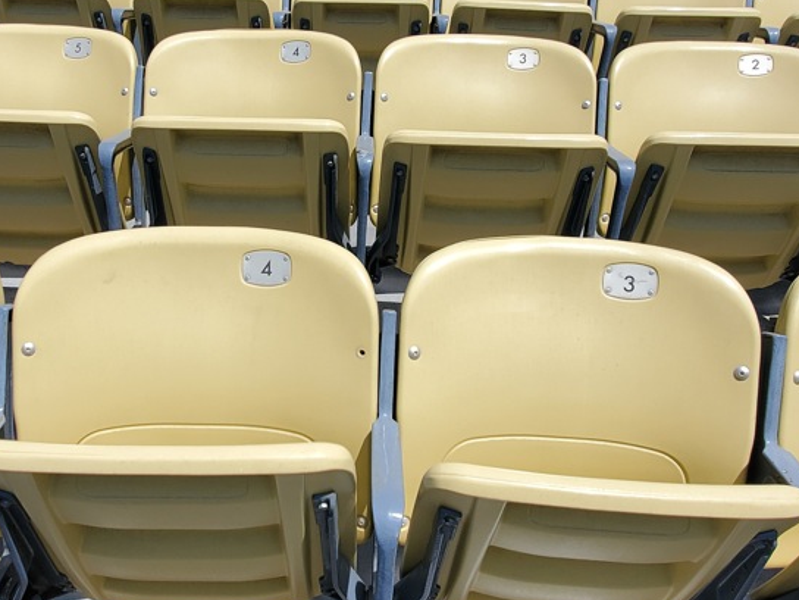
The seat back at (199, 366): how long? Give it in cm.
44
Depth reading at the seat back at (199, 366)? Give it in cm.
128
